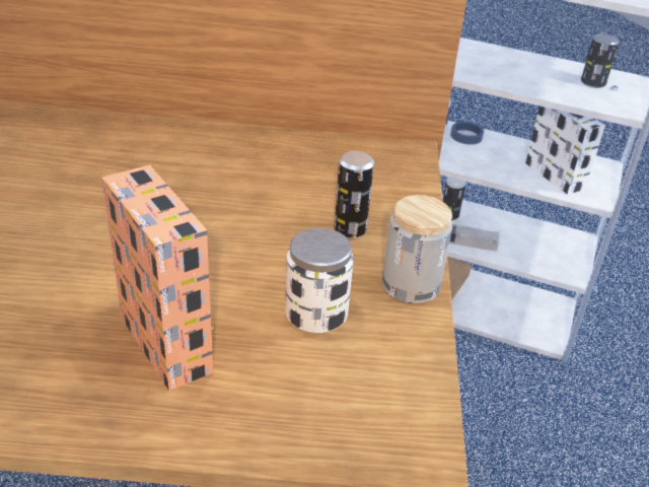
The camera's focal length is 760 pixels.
Q1. Which has more distance from the camera: the box at (160, 274) or the can at (353, 194)? Tell me briefly.
A1. The can, I'd say.

Q2. the depth at the jar at (417, 249)? Answer in metres. A rough figure will do. Tell me briefly.
A2. Maybe 1.02 metres.

Q3. Less than 2 metres between the lens and pixel (395, 67)?
A3. Yes.

Q4. Does pixel (196, 329) appear deeper in the image than pixel (575, 295)?
A4. No.

Q5. How far is pixel (97, 233) from where the picture was taken? Answer in metres. A rough figure will do. Tell me briefly.
A5. 1.17 metres or so.

Q6. How far does the camera sit from pixel (173, 380)? Answer in metres. A rough figure will do. Tell me briefly.
A6. I'd estimate 0.92 metres.

